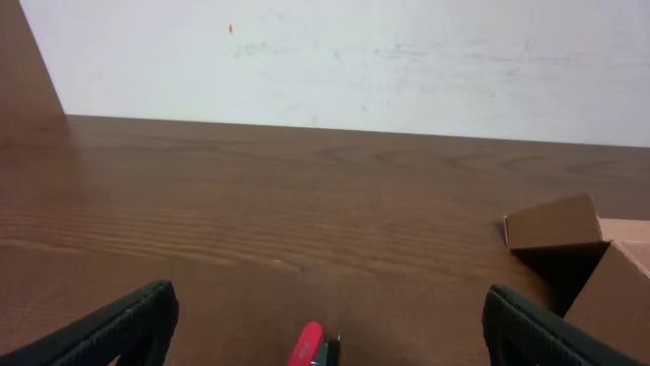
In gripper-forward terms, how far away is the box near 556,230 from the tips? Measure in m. 0.170 meters
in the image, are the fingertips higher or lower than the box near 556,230 lower
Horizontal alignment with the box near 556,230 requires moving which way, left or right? right
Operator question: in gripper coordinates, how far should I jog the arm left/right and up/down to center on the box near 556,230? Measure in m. right: 0.201 meters and down: 0.091 meters
